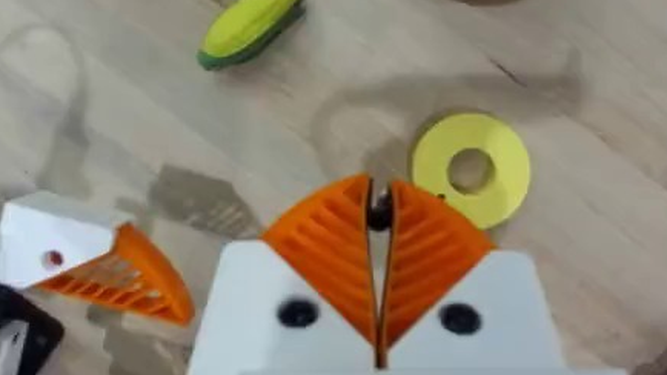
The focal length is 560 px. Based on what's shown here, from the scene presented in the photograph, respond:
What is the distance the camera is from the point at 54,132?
45.1cm

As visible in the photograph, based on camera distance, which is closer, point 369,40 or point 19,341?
point 19,341

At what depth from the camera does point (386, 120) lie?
0.435 meters

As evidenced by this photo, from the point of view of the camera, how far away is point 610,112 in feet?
1.393

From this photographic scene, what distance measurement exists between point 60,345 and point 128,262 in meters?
0.249

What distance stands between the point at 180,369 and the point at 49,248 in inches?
9.35

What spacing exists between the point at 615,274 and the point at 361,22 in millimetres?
285

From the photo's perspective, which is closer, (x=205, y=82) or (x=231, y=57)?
(x=231, y=57)

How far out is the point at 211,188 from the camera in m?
0.452

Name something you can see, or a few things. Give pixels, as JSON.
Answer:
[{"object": "small dark screw", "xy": [380, 205]}]

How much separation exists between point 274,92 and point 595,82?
9.80 inches

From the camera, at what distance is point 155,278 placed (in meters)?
0.288

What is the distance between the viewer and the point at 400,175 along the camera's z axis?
44.1 cm

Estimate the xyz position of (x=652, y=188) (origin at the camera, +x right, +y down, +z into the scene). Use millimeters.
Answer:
(252, 1, 432)

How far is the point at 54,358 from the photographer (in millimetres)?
485

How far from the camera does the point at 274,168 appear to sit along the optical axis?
0.447m

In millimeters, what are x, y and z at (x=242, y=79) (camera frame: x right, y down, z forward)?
(-71, -84, 436)
